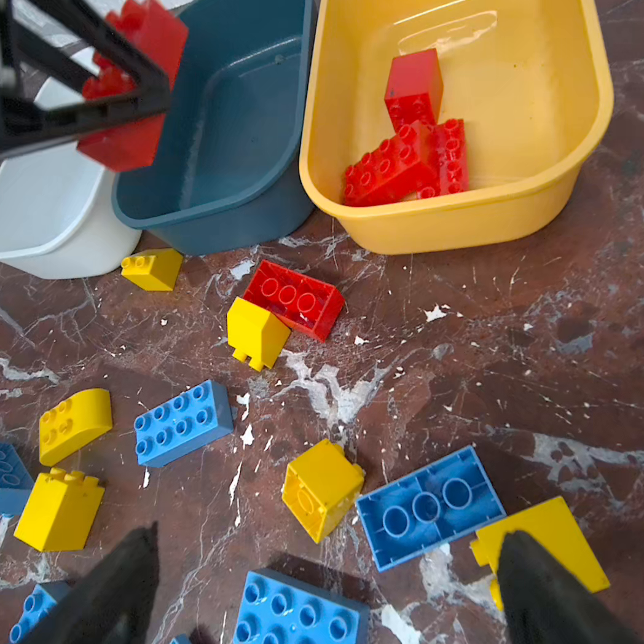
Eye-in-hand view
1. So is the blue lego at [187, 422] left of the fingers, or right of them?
Left, judging by the image.
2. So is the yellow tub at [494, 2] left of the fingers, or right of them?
Right, judging by the image.
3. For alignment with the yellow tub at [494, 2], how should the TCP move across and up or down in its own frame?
To center the yellow tub at [494, 2] on the tool axis, the gripper moves 14.1 cm right and 14.4 cm up.
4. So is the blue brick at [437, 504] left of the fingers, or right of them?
Right, judging by the image.
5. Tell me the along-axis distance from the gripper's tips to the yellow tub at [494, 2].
The yellow tub at [494, 2] is 33.1 cm ahead.
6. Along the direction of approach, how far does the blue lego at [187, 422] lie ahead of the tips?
About 15.0 cm.
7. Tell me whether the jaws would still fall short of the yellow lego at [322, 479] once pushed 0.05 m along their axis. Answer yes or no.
yes
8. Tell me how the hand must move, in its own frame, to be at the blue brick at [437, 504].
In gripper coordinates, the offset from the fingertips to the blue brick at [437, 504] is 5.7 cm right, 7.8 cm down and 7.6 cm forward.
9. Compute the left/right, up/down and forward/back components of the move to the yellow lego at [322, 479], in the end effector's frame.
Move the gripper 0.3 cm right, 8.5 cm down and 9.7 cm forward.
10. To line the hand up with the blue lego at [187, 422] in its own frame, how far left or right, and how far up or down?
Aligning the claw with the blue lego at [187, 422] in the tool frame takes 8.4 cm left and 9.4 cm down.
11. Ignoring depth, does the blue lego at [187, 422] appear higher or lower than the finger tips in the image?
The blue lego at [187, 422] is higher in the image.
